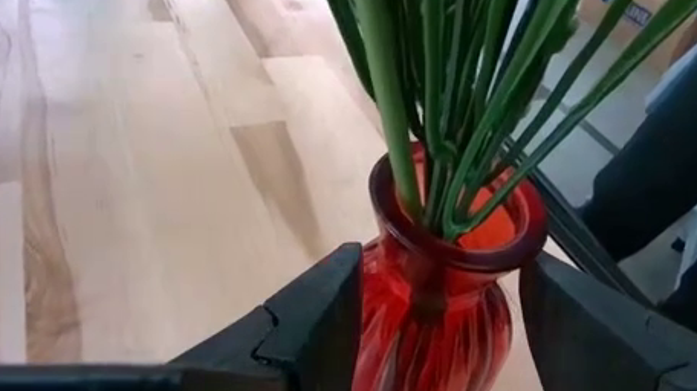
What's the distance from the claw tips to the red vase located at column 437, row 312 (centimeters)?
0.9 centimeters
